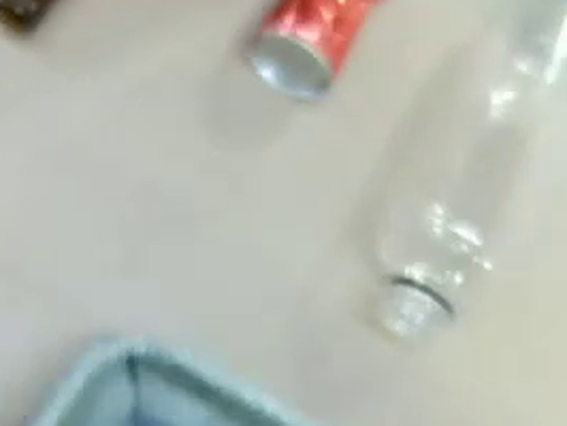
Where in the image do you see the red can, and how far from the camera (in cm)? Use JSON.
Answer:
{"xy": [331, 1], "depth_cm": 42.0}

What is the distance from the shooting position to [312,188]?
1.467 ft

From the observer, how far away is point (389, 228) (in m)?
0.460

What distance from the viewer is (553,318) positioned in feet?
1.627

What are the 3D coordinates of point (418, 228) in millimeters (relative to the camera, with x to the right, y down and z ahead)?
(82, 9, 468)

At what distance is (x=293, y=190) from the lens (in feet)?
1.452

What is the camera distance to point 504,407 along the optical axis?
0.469m

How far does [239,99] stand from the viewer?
17.40 inches

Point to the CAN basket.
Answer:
(120,375)

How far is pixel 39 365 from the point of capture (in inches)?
14.65

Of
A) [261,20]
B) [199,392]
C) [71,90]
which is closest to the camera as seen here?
[199,392]

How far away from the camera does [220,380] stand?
29.9 centimetres

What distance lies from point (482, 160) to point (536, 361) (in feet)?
0.437

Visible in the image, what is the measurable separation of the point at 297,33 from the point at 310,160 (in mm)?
78

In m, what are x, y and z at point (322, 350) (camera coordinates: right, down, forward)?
(0.023, 0.076, 0.431)

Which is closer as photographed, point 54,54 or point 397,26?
point 54,54

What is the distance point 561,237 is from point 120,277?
29.9 cm

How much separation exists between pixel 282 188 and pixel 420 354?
12.8cm
